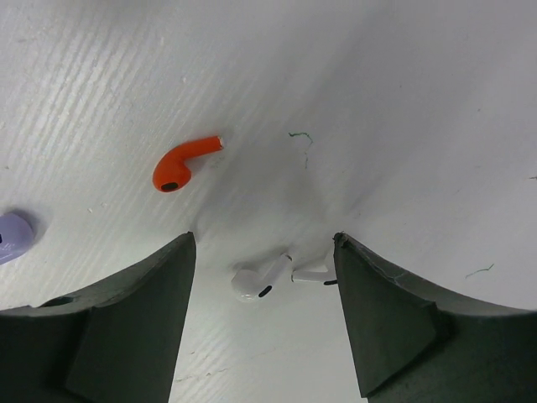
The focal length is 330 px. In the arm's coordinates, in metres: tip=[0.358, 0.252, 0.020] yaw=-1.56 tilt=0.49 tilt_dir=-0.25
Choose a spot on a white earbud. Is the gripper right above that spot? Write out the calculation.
White earbud: pixel (250, 287)
Where the gripper would land: (262, 230)
Offset right in the picture ~ -0.007 m
Offset up in the picture ~ -0.027 m
Picture right, in the arm's axes = (cos(yaw), sin(yaw)) = (cos(-1.56), sin(-1.56)) = (0.011, -1.000)
Picture up, in the arm's axes = (-sin(yaw), cos(yaw)) = (1.000, 0.011)
Move = offset right * picture right + offset up * picture up = -0.007 * (0.011, -1.000) + (-0.027) * (1.000, 0.011) = (-0.027, 0.007) m
Goal = tip + move = (0.358, 0.252) + (-0.027, 0.007) = (0.331, 0.259) m
Length of the move = sqrt((-0.027)**2 + 0.007**2) = 0.028 m
Lined up (within 0.02 m)? 0.028 >= 0.02, so no
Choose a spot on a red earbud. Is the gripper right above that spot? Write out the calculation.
Red earbud: pixel (172, 174)
Where the gripper would land: (262, 230)
Offset right in the picture ~ -0.037 m
Offset up in the picture ~ 0.033 m
Picture right, in the arm's axes = (cos(yaw), sin(yaw)) = (cos(-1.56), sin(-1.56)) = (0.011, -1.000)
Picture up, in the arm's axes = (-sin(yaw), cos(yaw)) = (1.000, 0.011)
Move = offset right * picture right + offset up * picture up = -0.037 * (0.011, -1.000) + 0.033 * (1.000, 0.011) = (0.033, 0.037) m
Goal = tip + move = (0.358, 0.252) + (0.033, 0.037) = (0.391, 0.289) m
Length of the move = sqrt(0.033**2 + 0.037**2) = 0.050 m
Lined up (within 0.02 m)? 0.050 >= 0.02, so no
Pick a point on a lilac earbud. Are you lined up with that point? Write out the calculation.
Lilac earbud: pixel (15, 231)
Where the gripper would land: (262, 230)
Offset right in the picture ~ -0.104 m
Offset up in the picture ~ 0.010 m
Picture right, in the arm's axes = (cos(yaw), sin(yaw)) = (cos(-1.56), sin(-1.56)) = (0.011, -1.000)
Picture up, in the arm's axes = (-sin(yaw), cos(yaw)) = (1.000, 0.011)
Move = offset right * picture right + offset up * picture up = -0.104 * (0.011, -1.000) + 0.010 * (1.000, 0.011) = (0.009, 0.104) m
Goal = tip + move = (0.358, 0.252) + (0.009, 0.104) = (0.367, 0.356) m
Length of the move = sqrt(0.009**2 + 0.104**2) = 0.104 m
Lined up (within 0.02 m)? 0.104 >= 0.02, so no
